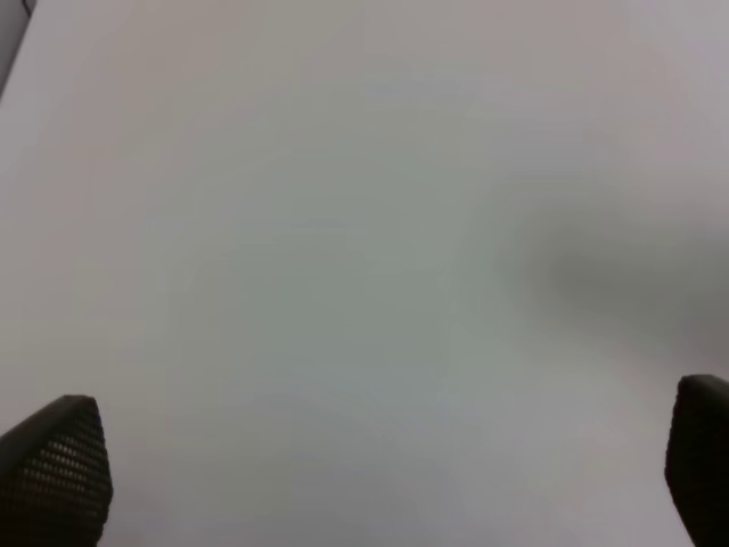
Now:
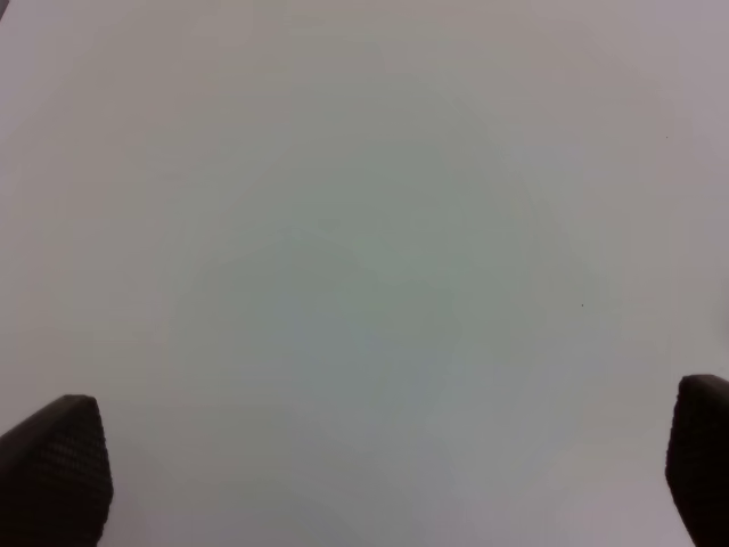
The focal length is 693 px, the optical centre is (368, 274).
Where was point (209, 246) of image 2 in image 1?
[223, 258]
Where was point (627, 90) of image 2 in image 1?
[610, 76]
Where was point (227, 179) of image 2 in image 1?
[235, 194]
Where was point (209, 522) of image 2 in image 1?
[243, 512]
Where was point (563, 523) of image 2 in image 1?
[573, 490]
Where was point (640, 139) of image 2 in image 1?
[626, 122]
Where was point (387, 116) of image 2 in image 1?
[382, 122]
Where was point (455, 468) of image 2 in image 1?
[468, 447]
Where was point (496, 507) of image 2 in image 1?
[508, 480]
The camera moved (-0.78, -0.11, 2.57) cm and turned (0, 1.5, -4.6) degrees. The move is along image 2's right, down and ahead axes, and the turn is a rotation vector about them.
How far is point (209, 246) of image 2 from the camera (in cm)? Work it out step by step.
Same point in image 1: (223, 258)
Lens distortion: small
Without the rotation = (223, 258) rotated by (0, -1.5, 4.6) degrees = (206, 246)
Shift in x = 206 − 209 = -3 px, too small to triangulate
Estimated depth ≈ 42.5 cm
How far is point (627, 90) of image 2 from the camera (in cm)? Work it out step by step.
Same point in image 1: (610, 76)
Lens distortion: small
Without the rotation = (610, 76) rotated by (0, -1.5, 4.6) degrees = (605, 97)
Shift in x = 605 − 627 = -22 px
Pixels from centre = 605 − 368 = 237 px
Depth = (focal length × move right − pixels from centre × move ahead) ÷ shift = (693 × (-0.78) − 237 × 2.57) ÷ (-22) = (-540.54 − 609.09) ÷ (-22) = -1149.63 ÷ (-22) = 52.3 cm
